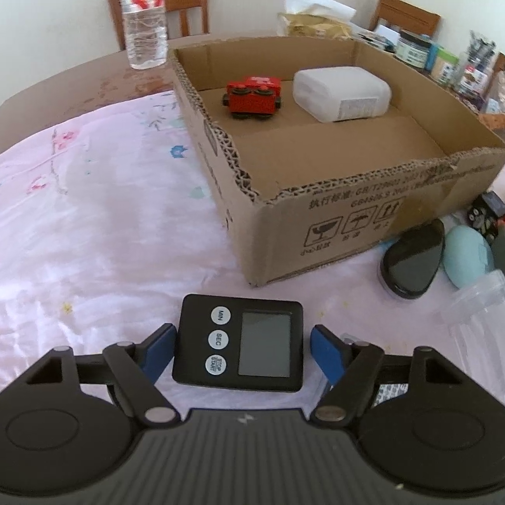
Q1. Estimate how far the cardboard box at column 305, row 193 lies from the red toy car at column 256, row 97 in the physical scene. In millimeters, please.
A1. 168

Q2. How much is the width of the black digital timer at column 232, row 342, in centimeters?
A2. 6

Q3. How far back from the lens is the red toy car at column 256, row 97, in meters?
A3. 0.23

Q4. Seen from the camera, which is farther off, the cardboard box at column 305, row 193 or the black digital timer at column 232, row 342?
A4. black digital timer

